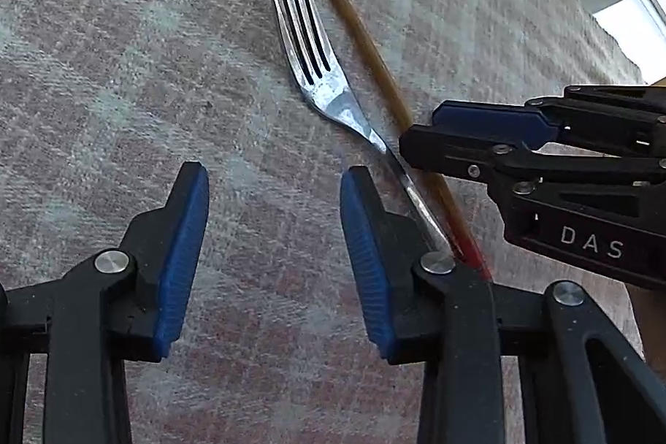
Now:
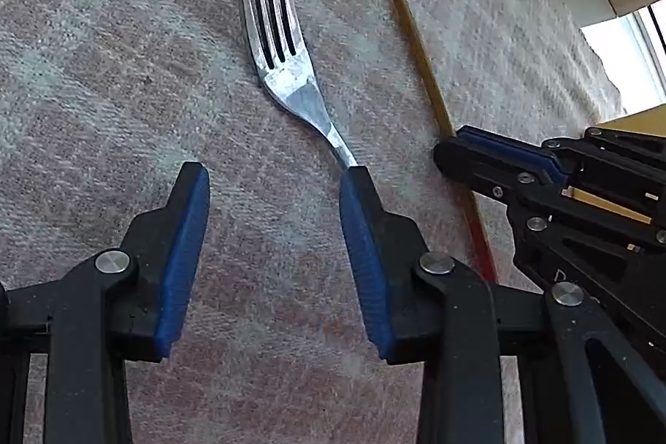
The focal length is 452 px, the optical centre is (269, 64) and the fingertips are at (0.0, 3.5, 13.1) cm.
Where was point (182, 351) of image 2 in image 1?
[262, 338]
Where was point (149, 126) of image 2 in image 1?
[214, 144]
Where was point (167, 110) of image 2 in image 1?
[228, 129]
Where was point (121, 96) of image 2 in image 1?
[188, 121]
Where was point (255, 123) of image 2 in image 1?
[303, 132]
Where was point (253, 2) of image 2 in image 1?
[288, 29]
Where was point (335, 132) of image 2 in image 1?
[373, 133]
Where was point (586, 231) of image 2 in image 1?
[584, 181]
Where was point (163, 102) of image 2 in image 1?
[224, 122]
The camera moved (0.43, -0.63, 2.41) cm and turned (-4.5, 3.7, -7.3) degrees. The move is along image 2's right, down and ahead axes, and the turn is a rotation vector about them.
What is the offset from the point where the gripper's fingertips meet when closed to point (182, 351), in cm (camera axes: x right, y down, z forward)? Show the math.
Match in image 1: (262, 338)
Lens distortion: too large to triangulate
Estimated depth ≈ 11.6 cm
Right of the camera ≈ -2.7 cm
Down from the camera ≈ 8.8 cm
From the fingertips = (right, down, depth) - fingertips = (-2.7, 8.8, 11.6) - (0.0, 3.5, 13.1) = (-2.7, 5.3, -1.5) cm
Between the fingers? no
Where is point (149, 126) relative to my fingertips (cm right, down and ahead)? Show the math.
Match in image 1: (214, 144)
Lens distortion: too large to triangulate
Estimated depth ≈ 13.0 cm
Right of the camera ≈ -3.6 cm
Down from the camera ≈ 1.9 cm
From the fingertips = (right, down, depth) - fingertips = (-3.6, 1.9, 13.0) - (0.0, 3.5, 13.1) = (-3.6, -1.6, -0.1) cm
Between the fingers? maybe
